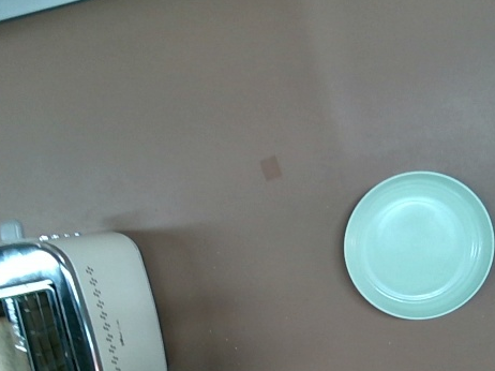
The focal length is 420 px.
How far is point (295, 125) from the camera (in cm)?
57.2
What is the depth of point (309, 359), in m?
0.61
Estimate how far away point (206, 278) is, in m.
0.60
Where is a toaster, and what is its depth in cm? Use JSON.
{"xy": [74, 293], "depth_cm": 43.0}
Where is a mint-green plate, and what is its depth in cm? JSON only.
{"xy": [419, 236], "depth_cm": 57.3}
